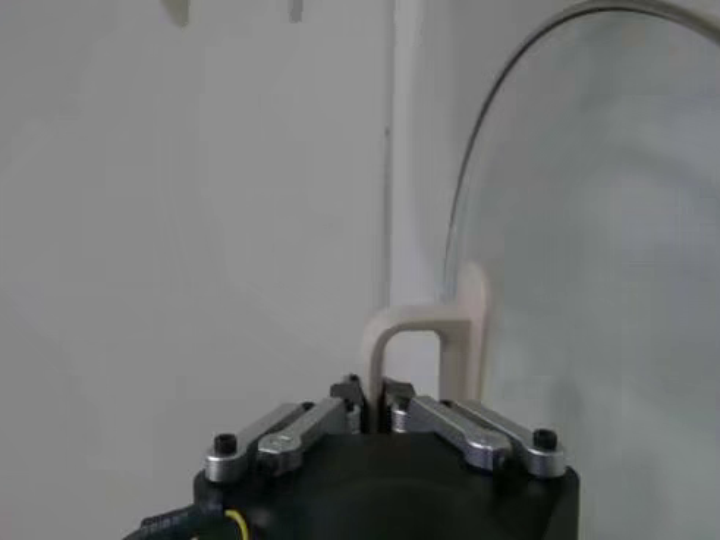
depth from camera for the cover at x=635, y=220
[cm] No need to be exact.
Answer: 20
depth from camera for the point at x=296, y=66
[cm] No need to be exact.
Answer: 53
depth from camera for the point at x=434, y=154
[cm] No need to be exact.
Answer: 42
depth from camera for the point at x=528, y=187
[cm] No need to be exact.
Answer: 27
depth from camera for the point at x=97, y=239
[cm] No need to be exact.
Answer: 52
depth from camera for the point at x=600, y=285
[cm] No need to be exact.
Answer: 22
